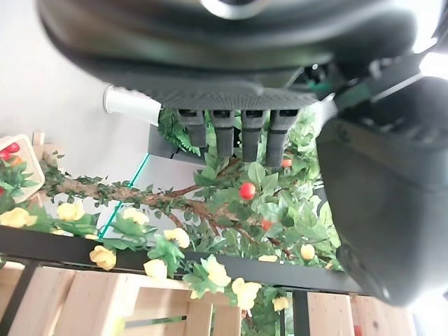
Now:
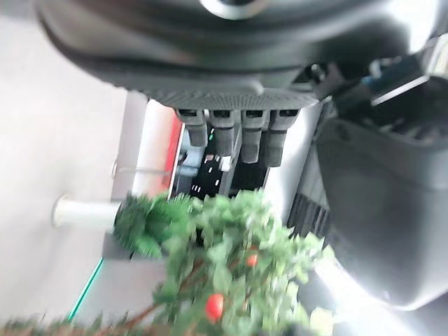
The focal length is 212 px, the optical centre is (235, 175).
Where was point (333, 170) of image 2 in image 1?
on the gripper
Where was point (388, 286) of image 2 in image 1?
on the gripper
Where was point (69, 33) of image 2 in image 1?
on the gripper
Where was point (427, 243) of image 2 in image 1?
on the gripper
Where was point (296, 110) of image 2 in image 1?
on the gripper
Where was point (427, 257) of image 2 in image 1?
on the gripper
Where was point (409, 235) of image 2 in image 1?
on the gripper
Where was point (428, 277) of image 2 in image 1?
on the gripper
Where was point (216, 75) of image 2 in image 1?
on the gripper
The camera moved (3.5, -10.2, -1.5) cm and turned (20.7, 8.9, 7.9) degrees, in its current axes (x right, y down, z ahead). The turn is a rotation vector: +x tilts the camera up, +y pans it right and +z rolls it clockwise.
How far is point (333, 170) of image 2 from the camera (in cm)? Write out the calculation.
Same point in image 1: it moves with the camera, so can't triangulate
Estimated depth ≈ 8.5 cm
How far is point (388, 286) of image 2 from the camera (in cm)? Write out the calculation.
Same point in image 1: it moves with the camera, so can't triangulate
Estimated depth ≈ 8.6 cm
